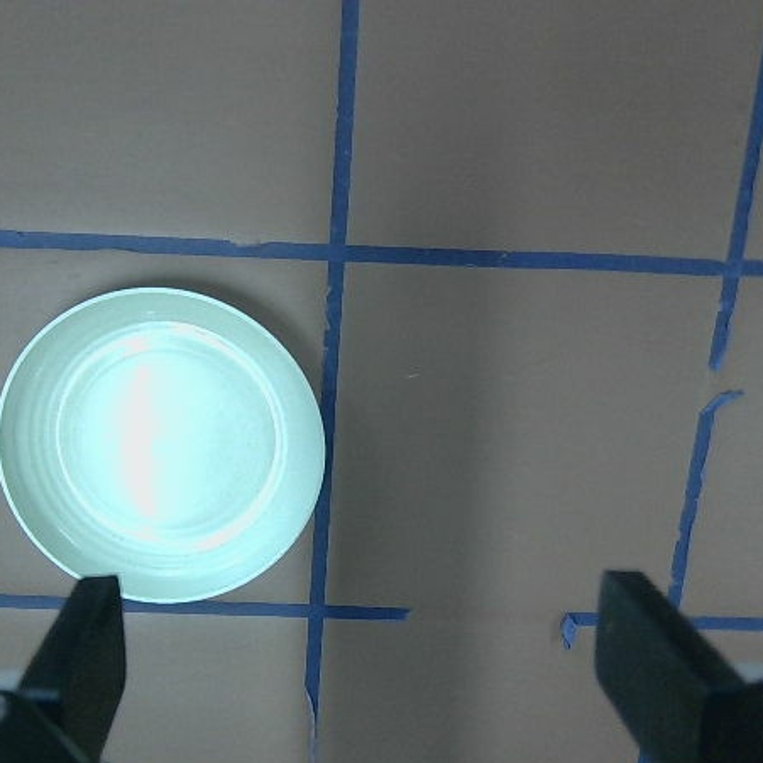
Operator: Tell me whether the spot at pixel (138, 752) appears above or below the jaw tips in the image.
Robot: Below
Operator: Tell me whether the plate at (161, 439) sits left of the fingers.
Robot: Yep
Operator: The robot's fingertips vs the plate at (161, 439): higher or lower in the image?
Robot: Lower
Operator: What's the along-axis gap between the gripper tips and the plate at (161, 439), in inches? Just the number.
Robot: 12.8
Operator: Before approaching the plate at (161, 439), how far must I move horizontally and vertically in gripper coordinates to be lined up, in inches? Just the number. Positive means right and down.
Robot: (-4.2, 2.0)
